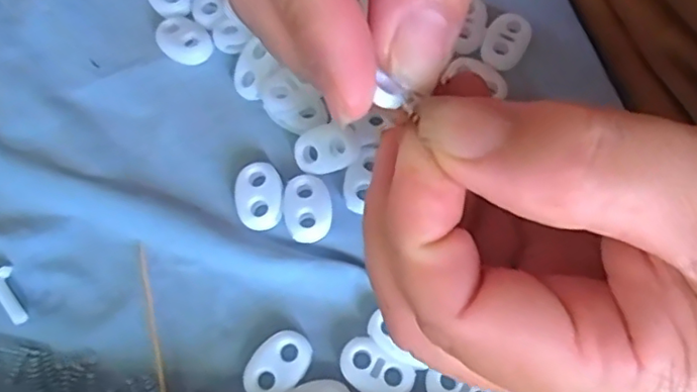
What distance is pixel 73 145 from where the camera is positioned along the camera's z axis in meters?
0.205

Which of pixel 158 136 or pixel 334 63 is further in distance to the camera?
pixel 158 136

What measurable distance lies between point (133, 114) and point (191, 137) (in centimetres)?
2.2

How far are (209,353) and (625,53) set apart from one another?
0.170m

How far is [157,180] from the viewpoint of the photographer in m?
0.202

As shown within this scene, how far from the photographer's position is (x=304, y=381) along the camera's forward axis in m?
0.181

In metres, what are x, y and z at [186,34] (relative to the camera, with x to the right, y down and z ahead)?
(-0.056, -0.055, 0.214)

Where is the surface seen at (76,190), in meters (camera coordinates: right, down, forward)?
(-0.087, -0.002, 0.198)

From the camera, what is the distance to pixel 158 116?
21.3 centimetres

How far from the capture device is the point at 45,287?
194mm

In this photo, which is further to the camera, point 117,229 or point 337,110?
point 117,229

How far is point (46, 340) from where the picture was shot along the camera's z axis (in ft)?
0.614

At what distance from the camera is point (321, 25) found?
0.117 m

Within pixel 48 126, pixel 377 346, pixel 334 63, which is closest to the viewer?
pixel 334 63

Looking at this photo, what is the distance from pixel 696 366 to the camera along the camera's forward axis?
11.2 cm

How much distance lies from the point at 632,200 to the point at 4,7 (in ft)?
0.722

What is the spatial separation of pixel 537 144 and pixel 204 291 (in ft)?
0.392

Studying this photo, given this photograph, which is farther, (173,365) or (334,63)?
(173,365)

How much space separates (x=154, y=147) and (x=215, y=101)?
0.085 feet

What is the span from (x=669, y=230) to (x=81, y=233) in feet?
0.550

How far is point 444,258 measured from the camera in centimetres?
12.0

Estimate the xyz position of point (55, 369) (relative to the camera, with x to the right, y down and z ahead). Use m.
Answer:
(-0.087, 0.051, 0.184)

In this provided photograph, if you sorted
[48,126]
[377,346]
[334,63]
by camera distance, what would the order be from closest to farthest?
[334,63] < [377,346] < [48,126]
